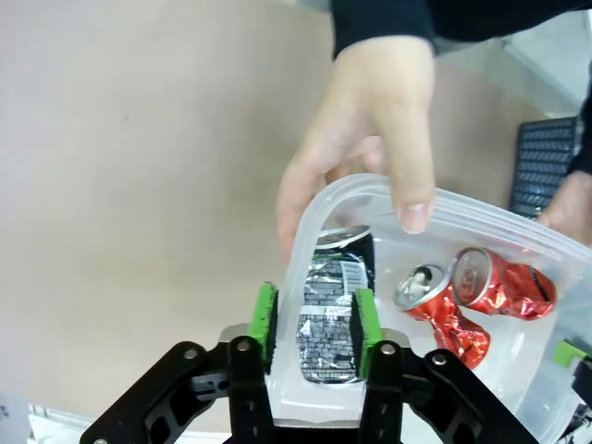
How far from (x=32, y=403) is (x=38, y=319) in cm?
17.0

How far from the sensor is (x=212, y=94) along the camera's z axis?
34.3cm

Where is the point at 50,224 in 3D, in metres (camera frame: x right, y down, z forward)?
(-0.293, -0.003, 0.325)

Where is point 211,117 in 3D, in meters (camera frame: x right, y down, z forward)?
(-0.093, -0.120, 0.348)

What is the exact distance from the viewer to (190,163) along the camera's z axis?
35.3 cm

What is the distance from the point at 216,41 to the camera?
0.33 metres

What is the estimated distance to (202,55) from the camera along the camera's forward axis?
0.33 metres

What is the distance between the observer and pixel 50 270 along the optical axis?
334 mm

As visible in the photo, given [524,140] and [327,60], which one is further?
[524,140]

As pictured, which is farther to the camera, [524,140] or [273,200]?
[524,140]

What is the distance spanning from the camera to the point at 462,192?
1.451ft

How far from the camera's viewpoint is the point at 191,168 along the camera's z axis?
355 mm

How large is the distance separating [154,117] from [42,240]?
0.21 m

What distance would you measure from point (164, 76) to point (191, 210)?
0.15m

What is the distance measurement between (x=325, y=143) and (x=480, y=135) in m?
0.37

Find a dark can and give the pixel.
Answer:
(338, 269)

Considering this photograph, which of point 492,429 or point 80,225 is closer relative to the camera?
point 492,429

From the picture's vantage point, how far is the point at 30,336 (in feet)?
1.11
